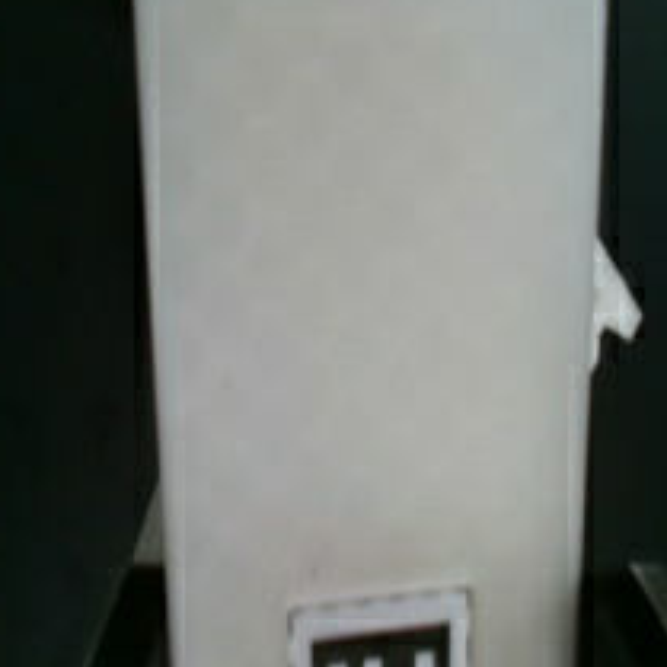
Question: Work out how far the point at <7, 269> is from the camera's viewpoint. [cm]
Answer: 21.3 centimetres

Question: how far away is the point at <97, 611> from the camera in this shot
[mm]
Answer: 236 millimetres

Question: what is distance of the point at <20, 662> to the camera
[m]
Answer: 0.235 metres

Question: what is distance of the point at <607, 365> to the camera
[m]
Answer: 0.257 metres

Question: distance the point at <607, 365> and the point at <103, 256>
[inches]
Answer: 9.6 inches

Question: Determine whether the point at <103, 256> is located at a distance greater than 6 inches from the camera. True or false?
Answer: True

